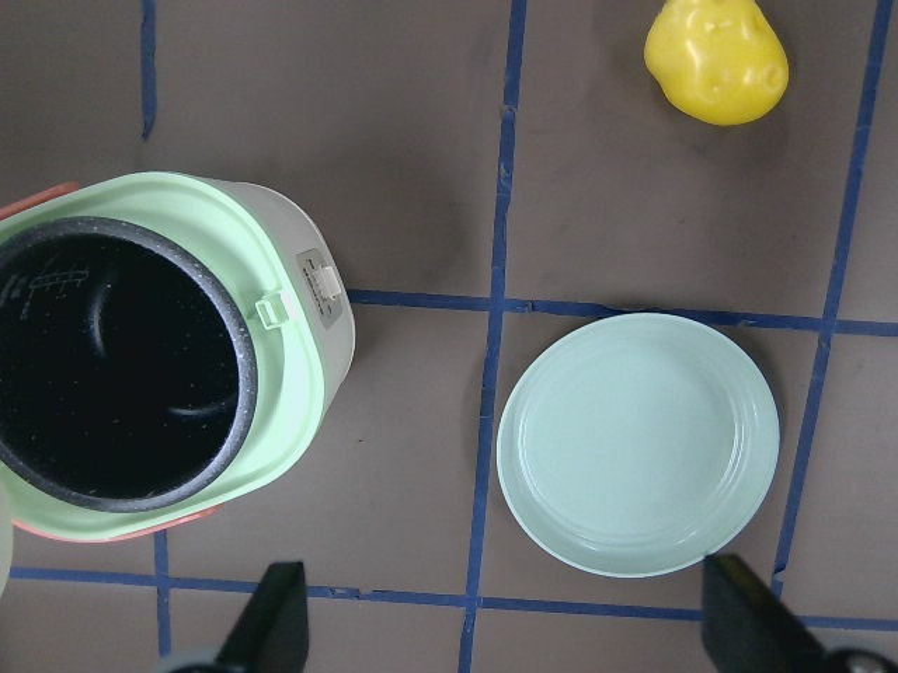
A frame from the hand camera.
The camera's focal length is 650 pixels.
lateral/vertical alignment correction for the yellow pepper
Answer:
Right 146 mm, up 205 mm.
